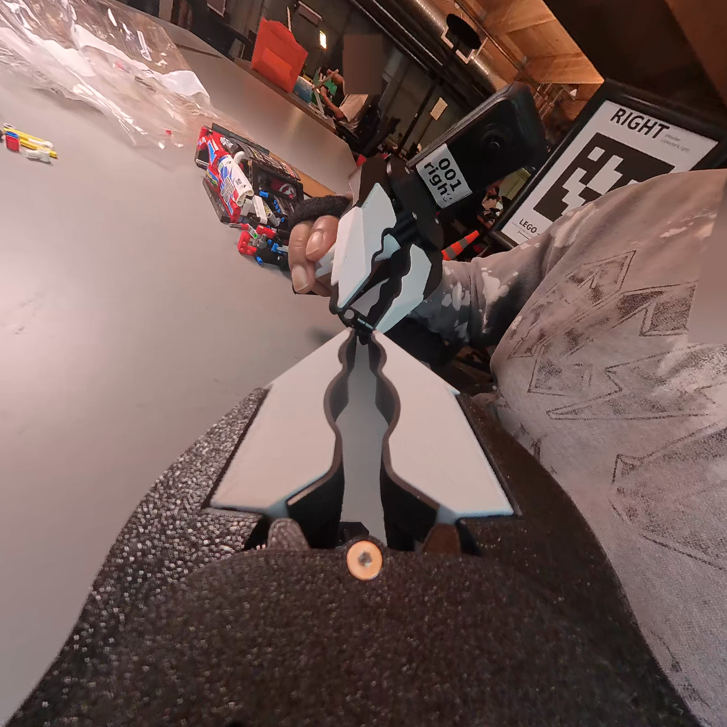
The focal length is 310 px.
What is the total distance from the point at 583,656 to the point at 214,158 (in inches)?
20.42

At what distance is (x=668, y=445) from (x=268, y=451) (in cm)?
21.4

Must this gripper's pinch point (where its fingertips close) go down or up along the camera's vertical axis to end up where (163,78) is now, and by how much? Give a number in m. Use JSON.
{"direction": "up", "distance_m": 0.425}

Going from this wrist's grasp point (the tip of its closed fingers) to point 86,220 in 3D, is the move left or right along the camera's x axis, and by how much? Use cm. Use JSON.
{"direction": "left", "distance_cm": 22.8}

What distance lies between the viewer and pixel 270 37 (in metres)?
2.033

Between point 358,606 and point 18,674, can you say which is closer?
point 358,606

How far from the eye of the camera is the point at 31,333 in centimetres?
16.9

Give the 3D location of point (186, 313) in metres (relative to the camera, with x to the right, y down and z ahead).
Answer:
(-0.139, -0.039, 0.240)

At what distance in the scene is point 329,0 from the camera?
452.7 centimetres

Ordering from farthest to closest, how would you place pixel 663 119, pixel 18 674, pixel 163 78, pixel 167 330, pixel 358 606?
pixel 663 119, pixel 163 78, pixel 167 330, pixel 18 674, pixel 358 606

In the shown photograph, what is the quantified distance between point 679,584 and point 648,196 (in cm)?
29.2

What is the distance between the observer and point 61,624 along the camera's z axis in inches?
4.26

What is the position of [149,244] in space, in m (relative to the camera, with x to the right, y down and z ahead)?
(-0.191, -0.106, 0.272)

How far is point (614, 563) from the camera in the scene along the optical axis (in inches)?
6.84

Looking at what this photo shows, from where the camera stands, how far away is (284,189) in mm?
414

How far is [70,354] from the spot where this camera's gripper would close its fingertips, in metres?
0.168

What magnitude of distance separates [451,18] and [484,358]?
4.211m

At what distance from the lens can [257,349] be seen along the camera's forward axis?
0.833 feet

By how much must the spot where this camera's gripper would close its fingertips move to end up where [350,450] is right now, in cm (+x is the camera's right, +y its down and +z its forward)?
(-1.0, 8.1, 8.0)

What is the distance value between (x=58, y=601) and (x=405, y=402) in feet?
0.480

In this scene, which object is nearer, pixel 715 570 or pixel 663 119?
pixel 715 570

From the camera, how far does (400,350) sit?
0.117 m

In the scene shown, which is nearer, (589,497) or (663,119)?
(589,497)

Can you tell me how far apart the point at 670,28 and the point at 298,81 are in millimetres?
3528

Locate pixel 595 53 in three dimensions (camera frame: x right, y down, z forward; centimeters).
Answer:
(258.6, -344.6, 339.6)

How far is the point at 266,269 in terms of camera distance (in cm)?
35.0

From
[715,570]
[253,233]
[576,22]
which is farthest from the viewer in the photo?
[576,22]
